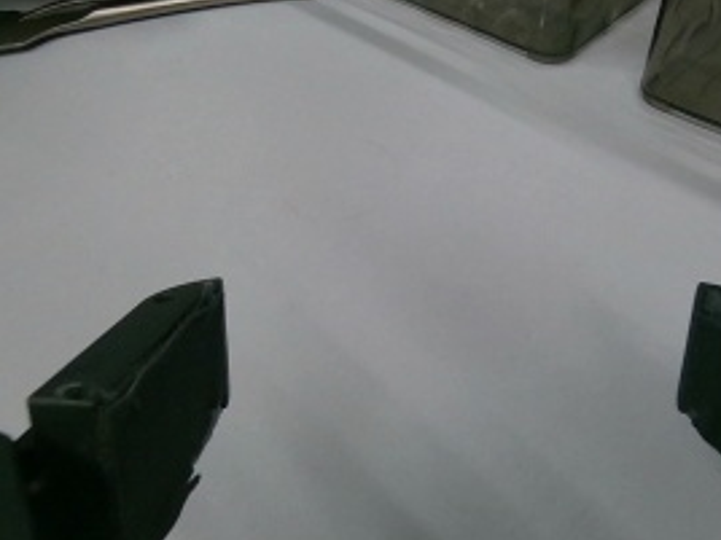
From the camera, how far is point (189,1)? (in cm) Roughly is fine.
Roughly 27 cm.

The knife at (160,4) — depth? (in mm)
Estimated at 276 mm.

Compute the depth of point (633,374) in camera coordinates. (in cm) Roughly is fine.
About 13 cm.

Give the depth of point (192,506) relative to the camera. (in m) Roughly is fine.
Looks like 0.13 m.

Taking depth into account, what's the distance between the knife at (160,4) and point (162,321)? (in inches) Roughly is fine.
It comes to 10 in.

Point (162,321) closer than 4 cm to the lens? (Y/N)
N

